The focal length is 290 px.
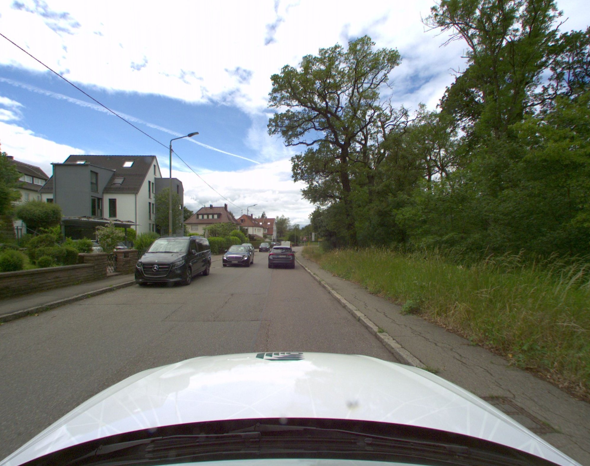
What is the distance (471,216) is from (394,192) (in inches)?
294

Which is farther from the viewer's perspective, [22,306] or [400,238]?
[400,238]

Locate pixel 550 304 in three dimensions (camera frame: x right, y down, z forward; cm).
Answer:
(351, 98, 421)

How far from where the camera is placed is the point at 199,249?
12.2 metres

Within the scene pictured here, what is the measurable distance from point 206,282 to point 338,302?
5.84m

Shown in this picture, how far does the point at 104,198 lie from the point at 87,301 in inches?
1280

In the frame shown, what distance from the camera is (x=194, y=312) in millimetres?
6356

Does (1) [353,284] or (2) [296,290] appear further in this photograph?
(1) [353,284]

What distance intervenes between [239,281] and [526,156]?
10090mm

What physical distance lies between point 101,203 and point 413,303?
38.3 metres

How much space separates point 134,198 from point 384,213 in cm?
2984

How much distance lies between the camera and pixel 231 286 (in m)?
10.4

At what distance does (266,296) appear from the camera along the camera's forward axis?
27.8ft

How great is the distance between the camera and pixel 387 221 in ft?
64.6

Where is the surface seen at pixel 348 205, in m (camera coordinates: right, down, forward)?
(4.94, -2.47, 27.74)

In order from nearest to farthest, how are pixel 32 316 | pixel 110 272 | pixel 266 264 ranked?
pixel 32 316 → pixel 110 272 → pixel 266 264

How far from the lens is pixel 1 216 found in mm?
12270

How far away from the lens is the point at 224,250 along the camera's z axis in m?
35.6

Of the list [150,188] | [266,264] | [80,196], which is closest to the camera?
[266,264]

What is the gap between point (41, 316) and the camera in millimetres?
5846

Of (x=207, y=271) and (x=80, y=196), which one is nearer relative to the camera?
(x=207, y=271)

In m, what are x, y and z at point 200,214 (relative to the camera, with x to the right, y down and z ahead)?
(-24.92, -4.77, 73.66)

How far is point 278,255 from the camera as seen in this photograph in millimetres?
17703
